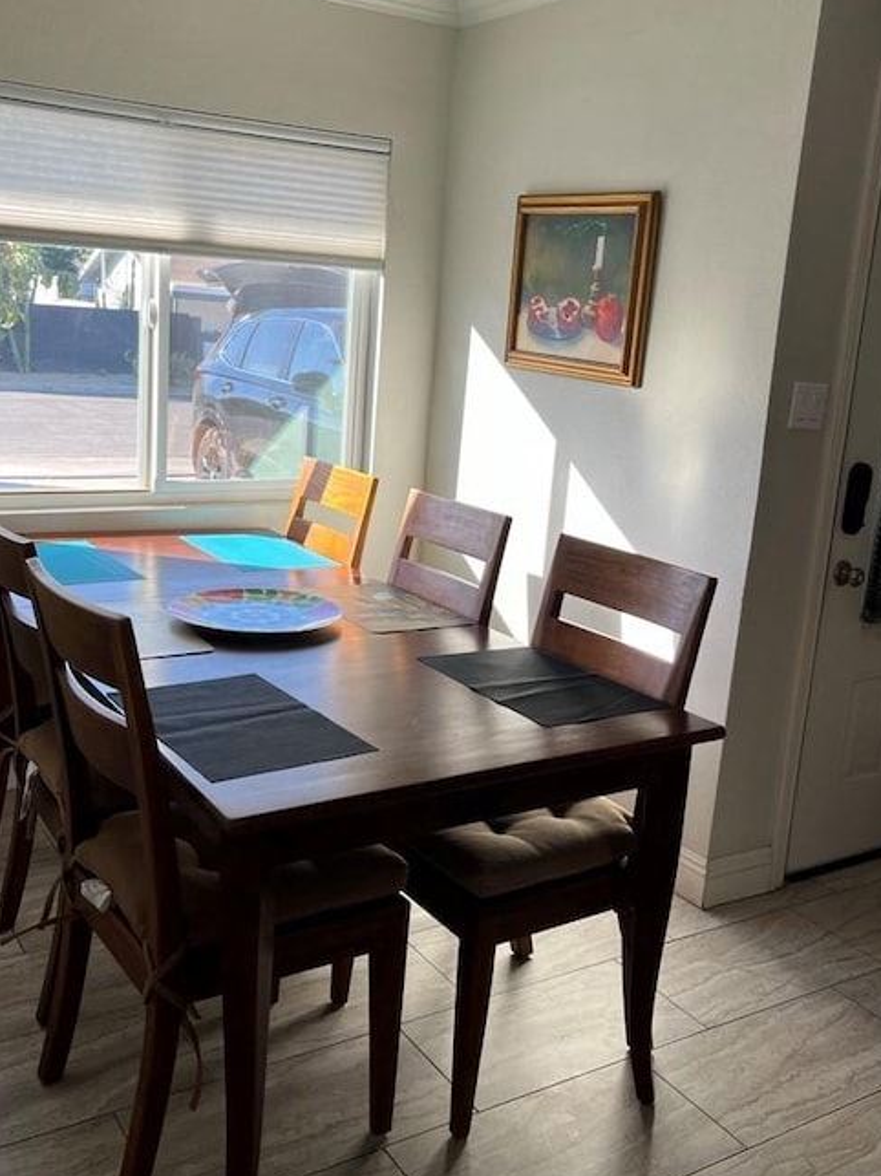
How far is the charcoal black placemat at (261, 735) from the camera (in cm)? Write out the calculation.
Edges: (148, 692), (375, 750)
Real size: about 38.2 cm
Size in the image = sqrt((375 - 148)^2 + (750 - 692)^2) = 234 px
Focal length: about 1150 px
Distance = focal length * real size / size in the image = 1150 * 38.2 / 234 = 187.7 cm
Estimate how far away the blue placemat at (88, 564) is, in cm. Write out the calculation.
Edges: (35, 545), (141, 579)
Real size: about 27.8 cm
Size in the image = sqrt((141 - 35)^2 + (579 - 545)^2) = 111 px
Distance = focal length * real size / size in the image = 1150 * 27.8 / 111 = 288.0 cm
